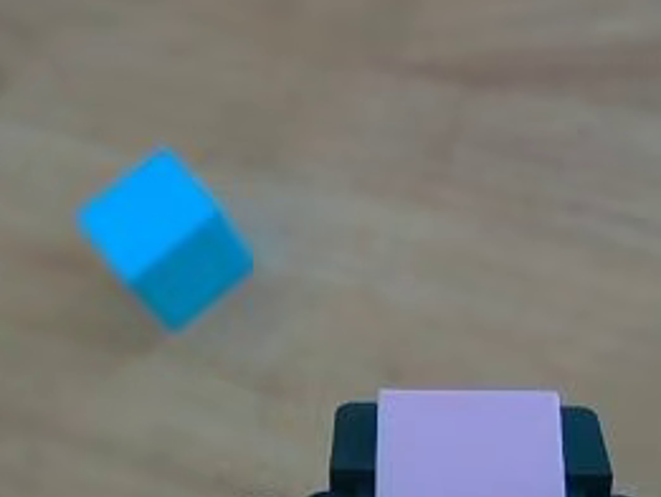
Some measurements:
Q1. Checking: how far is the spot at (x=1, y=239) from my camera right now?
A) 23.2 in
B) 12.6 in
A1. B

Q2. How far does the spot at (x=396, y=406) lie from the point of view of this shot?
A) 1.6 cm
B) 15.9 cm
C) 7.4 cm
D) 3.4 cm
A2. B

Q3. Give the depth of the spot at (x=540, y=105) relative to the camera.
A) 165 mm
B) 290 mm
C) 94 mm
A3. B

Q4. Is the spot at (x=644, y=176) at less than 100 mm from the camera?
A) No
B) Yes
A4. A

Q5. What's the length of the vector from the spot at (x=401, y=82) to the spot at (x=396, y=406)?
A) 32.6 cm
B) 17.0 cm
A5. B

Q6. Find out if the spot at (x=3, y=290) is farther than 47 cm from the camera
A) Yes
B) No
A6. B

